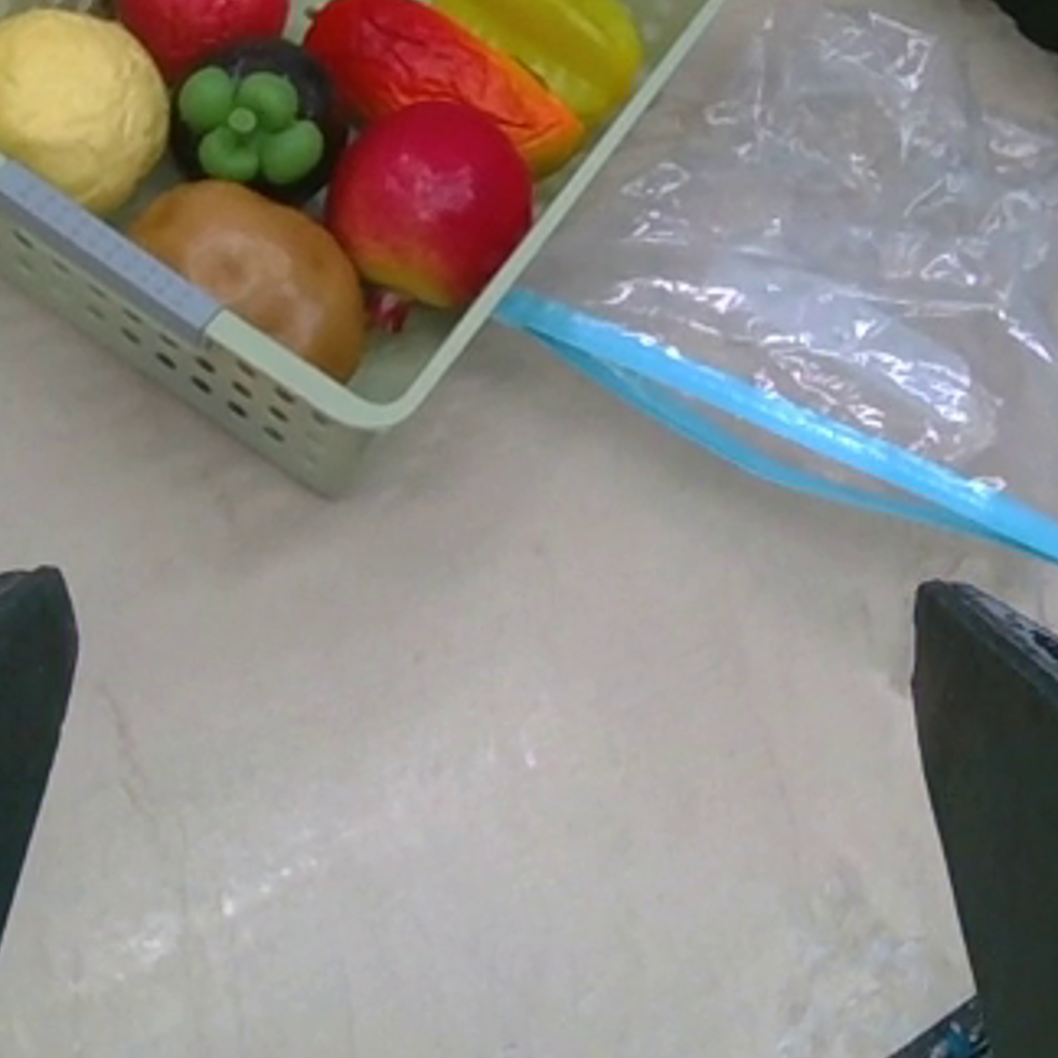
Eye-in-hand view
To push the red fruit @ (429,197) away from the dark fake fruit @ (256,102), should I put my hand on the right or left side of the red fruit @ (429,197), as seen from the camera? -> left
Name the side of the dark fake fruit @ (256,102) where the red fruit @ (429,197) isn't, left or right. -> left
